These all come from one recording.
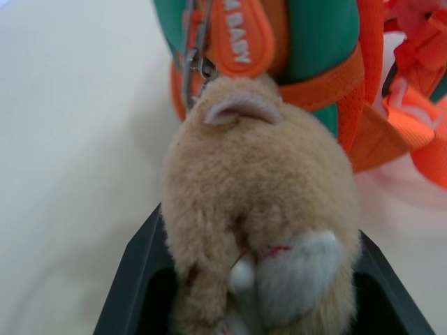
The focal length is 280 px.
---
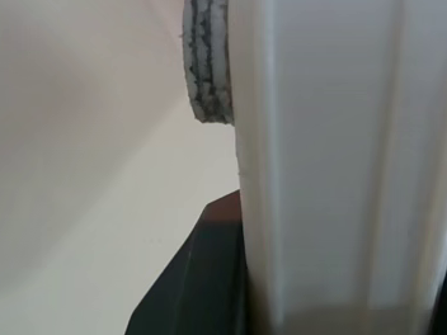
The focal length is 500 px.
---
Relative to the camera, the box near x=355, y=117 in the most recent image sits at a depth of 54 mm.
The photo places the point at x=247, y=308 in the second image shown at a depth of 64 mm.
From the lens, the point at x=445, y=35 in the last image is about 51 mm away.
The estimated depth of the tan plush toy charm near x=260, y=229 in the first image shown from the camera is 59 mm.
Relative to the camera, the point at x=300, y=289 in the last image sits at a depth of 60 mm.
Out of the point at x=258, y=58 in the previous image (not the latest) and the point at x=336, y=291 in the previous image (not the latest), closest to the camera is the point at x=336, y=291 in the previous image (not the latest).
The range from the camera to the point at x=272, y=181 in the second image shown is 57 mm.
